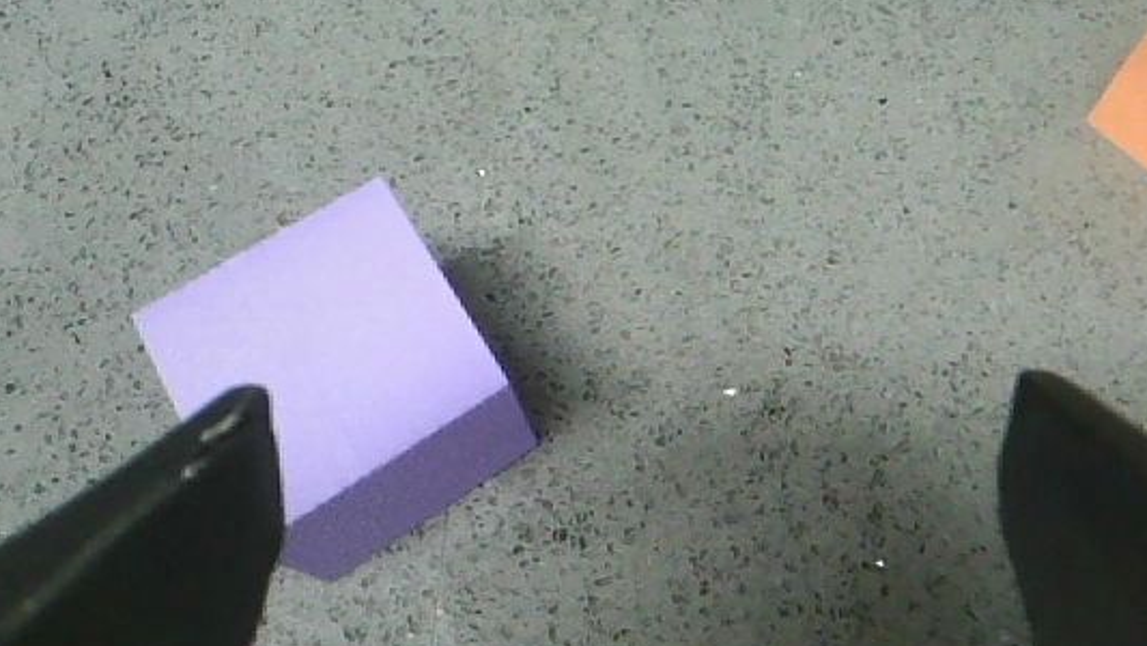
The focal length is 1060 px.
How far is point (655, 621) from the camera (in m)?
0.258
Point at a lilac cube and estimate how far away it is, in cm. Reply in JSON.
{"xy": [334, 313], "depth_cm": 23.2}
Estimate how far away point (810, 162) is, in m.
0.313
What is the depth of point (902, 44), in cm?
33.1
